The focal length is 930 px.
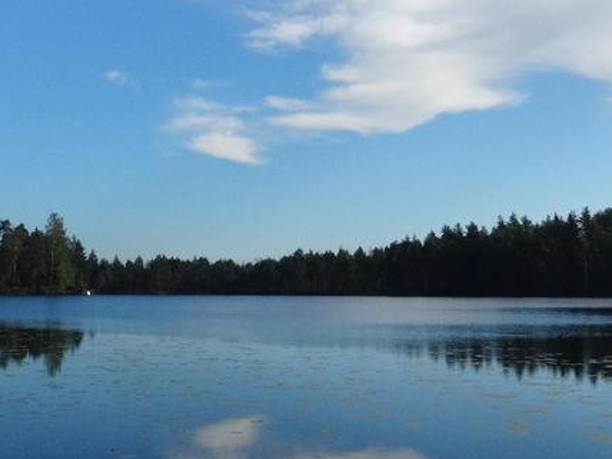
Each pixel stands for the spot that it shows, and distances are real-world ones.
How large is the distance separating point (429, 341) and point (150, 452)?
134 feet

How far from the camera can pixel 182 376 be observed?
37732mm

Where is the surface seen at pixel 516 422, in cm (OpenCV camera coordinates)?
(558, 519, 2760)

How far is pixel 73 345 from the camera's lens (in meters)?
55.4

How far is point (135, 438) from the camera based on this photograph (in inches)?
921

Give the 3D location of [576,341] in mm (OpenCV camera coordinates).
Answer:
(15891, 6485, 60744)

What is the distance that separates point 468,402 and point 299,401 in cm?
535

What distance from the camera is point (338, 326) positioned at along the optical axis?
80.5 metres

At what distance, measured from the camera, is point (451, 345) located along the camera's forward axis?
186 feet

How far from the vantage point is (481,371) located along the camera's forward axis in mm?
42011

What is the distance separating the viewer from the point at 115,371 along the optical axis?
39844mm

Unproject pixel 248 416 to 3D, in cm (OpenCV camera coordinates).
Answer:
(-177, 531, 2734)

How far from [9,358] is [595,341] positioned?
1385 inches

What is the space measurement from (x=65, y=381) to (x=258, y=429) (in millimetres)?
13363

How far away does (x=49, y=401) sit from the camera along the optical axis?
2965 cm

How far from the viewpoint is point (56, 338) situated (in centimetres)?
6145
